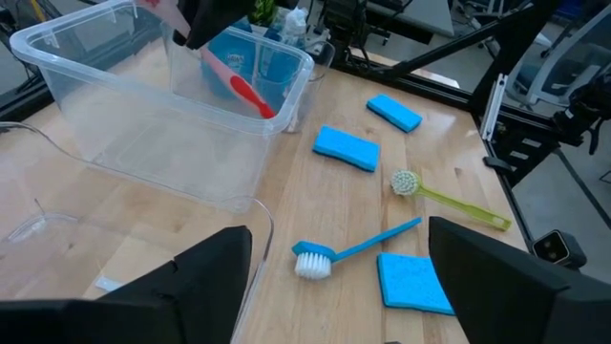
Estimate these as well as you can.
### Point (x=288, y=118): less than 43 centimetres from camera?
Yes.

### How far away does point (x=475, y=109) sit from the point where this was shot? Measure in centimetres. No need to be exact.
About 75 centimetres.

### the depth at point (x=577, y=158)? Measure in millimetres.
About 2780 millimetres.

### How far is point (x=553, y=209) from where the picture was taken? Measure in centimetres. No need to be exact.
About 215 centimetres.

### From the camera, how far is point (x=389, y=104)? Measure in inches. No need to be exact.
About 25 inches.

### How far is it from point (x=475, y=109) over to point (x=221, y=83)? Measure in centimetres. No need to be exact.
About 60 centimetres.

